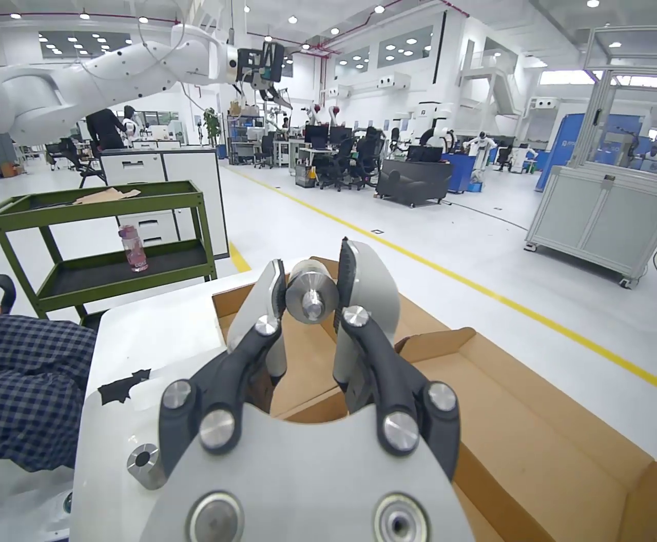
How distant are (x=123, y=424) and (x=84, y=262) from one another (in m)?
1.136

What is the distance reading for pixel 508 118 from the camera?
6648 millimetres

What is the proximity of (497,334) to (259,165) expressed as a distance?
21.089ft

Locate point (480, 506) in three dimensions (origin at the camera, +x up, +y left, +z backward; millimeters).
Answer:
(-300, -201, -271)

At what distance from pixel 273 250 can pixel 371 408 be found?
2.239m

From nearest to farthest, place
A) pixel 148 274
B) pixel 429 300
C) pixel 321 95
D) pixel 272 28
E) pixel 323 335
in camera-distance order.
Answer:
pixel 323 335
pixel 148 274
pixel 429 300
pixel 272 28
pixel 321 95

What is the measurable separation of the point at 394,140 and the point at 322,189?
1523mm

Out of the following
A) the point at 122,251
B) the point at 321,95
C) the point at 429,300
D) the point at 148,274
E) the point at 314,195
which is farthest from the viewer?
the point at 321,95

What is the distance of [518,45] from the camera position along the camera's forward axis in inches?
214.04

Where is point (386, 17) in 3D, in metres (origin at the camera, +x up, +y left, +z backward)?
(6.068, -1.704, -5.589)

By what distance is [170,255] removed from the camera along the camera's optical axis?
125.2cm

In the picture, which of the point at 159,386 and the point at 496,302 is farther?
the point at 496,302

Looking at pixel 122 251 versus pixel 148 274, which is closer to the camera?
pixel 148 274

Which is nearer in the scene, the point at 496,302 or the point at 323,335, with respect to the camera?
the point at 323,335

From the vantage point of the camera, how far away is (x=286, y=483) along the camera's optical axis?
0.049 meters

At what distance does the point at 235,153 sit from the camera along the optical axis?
6364mm

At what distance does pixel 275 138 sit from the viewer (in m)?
6.109

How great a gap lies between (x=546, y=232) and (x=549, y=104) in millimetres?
6761

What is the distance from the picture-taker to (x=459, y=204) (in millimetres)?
4089

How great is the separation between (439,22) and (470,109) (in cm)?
217.1

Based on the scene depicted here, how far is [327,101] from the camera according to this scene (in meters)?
7.129

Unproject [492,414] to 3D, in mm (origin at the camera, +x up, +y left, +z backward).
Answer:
(-230, -266, -351)

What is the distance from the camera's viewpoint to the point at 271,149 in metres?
6.292
